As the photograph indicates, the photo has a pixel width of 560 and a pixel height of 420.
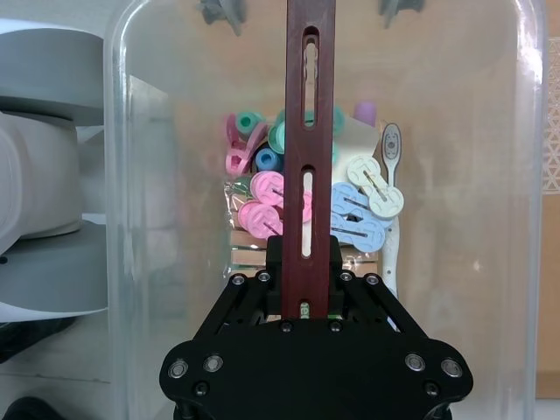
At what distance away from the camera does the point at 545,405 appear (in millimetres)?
362

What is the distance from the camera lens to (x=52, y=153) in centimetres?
32.9

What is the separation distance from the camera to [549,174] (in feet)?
1.109

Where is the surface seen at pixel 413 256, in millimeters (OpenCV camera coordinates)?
(140, 48, 355)

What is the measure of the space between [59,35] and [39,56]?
0.033 meters

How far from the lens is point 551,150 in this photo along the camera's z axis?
0.335m

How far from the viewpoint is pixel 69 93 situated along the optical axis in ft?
0.978

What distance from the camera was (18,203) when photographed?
222 mm

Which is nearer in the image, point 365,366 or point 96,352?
point 365,366

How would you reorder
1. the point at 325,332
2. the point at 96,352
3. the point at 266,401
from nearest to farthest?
the point at 266,401, the point at 325,332, the point at 96,352

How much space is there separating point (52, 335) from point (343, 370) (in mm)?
1113

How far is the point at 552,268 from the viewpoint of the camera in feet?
1.146

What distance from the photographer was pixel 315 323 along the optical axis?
125mm

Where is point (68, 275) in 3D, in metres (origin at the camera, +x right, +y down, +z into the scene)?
(-0.195, 0.060, 0.318)

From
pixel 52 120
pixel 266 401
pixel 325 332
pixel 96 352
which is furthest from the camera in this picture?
pixel 96 352

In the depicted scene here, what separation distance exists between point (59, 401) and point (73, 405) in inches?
1.67

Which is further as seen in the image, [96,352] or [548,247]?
[96,352]

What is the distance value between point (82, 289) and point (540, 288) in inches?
18.25

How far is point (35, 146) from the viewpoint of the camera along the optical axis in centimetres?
30.3

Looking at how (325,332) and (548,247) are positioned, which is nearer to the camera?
(325,332)

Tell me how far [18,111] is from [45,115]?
2.9 cm

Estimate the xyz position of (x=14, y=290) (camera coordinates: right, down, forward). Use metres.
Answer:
(-0.225, 0.069, 0.290)

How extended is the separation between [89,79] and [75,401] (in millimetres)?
999
